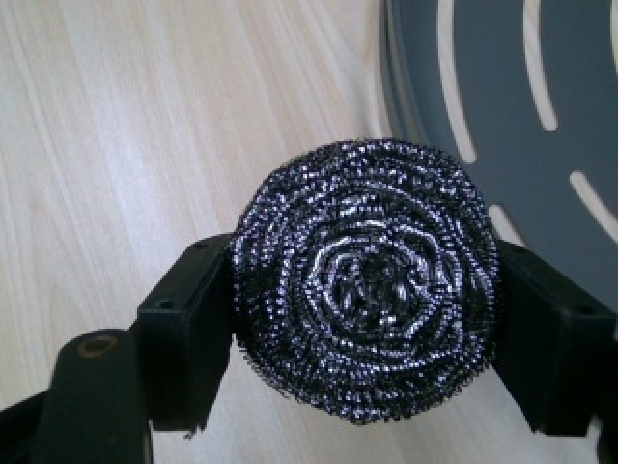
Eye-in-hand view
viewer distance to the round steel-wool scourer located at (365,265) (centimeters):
7
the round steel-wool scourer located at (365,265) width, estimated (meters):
0.05
